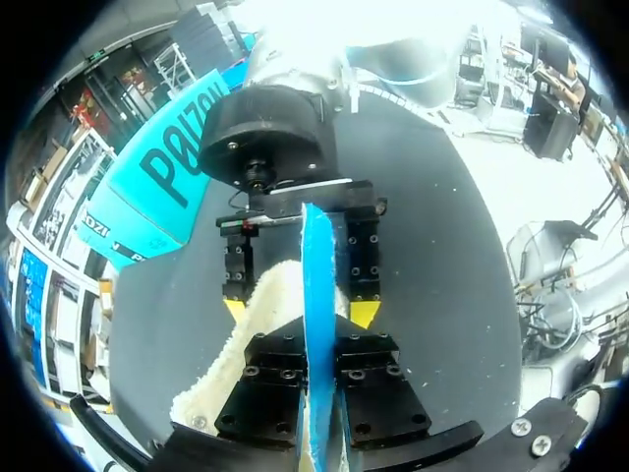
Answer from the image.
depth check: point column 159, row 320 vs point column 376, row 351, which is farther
point column 159, row 320

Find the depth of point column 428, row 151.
about 221 mm

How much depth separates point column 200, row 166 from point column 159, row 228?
about 117 mm

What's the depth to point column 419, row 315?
about 145 mm

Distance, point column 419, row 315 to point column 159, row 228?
about 308 mm

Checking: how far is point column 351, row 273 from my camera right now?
about 131 mm

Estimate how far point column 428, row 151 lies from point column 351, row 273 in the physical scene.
about 201 mm

